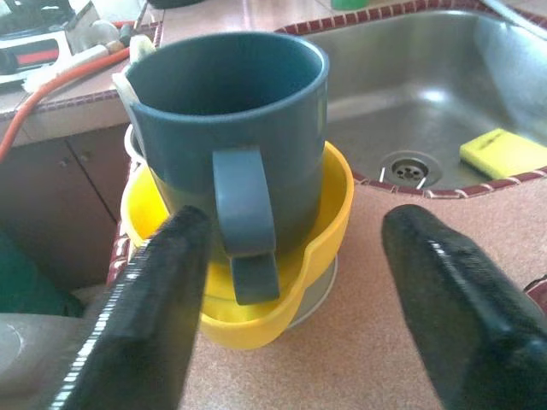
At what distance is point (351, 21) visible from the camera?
536 mm

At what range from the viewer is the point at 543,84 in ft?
1.370

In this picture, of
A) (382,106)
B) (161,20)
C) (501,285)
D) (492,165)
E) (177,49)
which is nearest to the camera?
(501,285)

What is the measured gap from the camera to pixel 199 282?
8.7cm

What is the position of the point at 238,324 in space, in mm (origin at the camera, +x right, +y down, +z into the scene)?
(-11, 42, 115)

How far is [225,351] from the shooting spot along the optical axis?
170 mm

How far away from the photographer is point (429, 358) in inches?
2.95

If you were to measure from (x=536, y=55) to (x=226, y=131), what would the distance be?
0.480 metres

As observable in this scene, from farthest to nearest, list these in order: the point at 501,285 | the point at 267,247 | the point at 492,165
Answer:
the point at 492,165 → the point at 267,247 → the point at 501,285

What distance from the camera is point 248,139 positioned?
11.3cm

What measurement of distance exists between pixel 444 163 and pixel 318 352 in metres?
0.425

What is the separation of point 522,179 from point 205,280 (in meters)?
0.232

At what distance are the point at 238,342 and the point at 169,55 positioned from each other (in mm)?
129

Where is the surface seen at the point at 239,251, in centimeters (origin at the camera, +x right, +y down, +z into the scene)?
(-1.0, 1.6, 10.5)

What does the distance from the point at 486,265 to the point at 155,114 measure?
0.103 meters

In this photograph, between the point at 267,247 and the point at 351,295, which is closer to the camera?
the point at 267,247

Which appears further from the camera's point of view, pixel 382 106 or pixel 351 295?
pixel 382 106

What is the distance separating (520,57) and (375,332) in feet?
1.486

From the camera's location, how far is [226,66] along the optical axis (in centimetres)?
16.9

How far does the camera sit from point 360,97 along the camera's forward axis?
0.605 meters

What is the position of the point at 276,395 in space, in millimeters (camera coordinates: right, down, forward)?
(2, 88, 151)

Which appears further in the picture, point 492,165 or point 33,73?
point 33,73

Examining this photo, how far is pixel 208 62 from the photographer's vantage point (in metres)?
0.167
